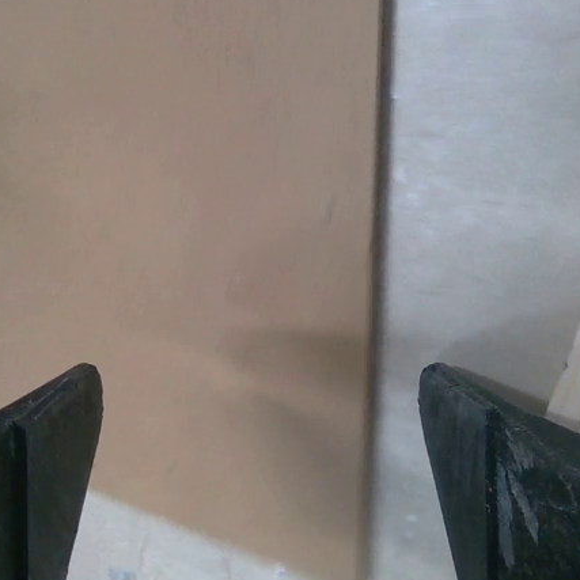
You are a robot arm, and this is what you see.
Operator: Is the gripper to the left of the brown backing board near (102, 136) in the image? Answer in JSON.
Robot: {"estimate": false}
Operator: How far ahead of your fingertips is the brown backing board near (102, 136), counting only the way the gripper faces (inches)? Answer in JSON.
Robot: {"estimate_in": 3.3}
